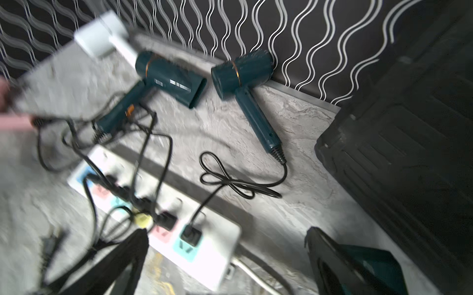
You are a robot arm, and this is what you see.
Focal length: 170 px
**Question:** Which item is farther from the fingertips of the robot's gripper, the power strip or the dark green blow dryer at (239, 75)?
**Answer:** The dark green blow dryer

**Question:** To get to the dark green blow dryer, does the plug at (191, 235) need to travel up or down in the frame?
**Answer:** Up

**Question:** Are the fingertips left or right of the plug from this viewpoint?
**Answer:** Right

**Question:** Moving the gripper 20 centimeters ahead, are its fingertips carried past the plug? Return a boolean.
**Answer:** True

